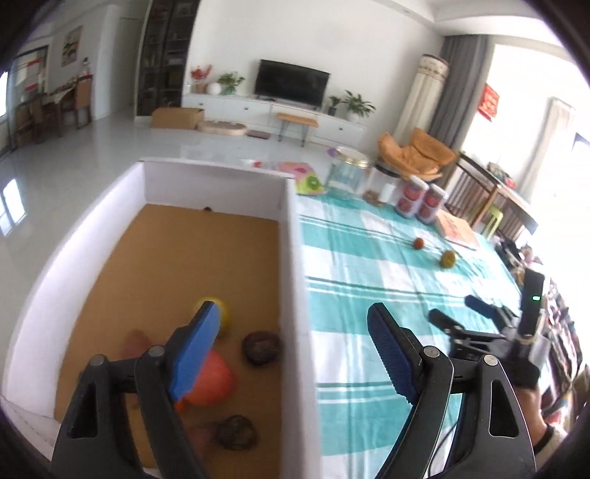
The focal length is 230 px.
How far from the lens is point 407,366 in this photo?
6.8 cm

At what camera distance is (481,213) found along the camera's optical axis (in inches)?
62.98

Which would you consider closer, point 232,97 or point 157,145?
point 157,145

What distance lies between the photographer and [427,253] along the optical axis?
0.51 meters

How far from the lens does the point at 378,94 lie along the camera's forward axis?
2.29 metres

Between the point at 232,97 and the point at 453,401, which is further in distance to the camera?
the point at 232,97

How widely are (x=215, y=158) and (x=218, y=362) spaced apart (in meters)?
1.92

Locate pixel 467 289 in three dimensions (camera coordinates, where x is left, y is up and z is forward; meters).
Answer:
(-0.444, -0.115, 0.441)

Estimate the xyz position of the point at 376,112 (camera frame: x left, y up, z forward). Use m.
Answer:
(-1.089, 1.701, 2.438)

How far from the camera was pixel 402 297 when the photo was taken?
37.9cm

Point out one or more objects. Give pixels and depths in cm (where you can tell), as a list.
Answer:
- dark round fruit [262, 346]: 23.2 cm
- yellow fruit [224, 313]
- white box [291, 258]: 24.7 cm
- orange-red fruit [212, 383]: 17.0 cm

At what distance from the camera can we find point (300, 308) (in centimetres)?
20.2

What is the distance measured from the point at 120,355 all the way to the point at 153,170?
0.32m

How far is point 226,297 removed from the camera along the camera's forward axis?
0.960 ft

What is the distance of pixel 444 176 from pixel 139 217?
2803 mm

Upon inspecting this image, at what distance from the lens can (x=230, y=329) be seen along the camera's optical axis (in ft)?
0.86

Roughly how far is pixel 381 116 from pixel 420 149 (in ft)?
2.56

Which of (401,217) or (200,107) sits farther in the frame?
(200,107)
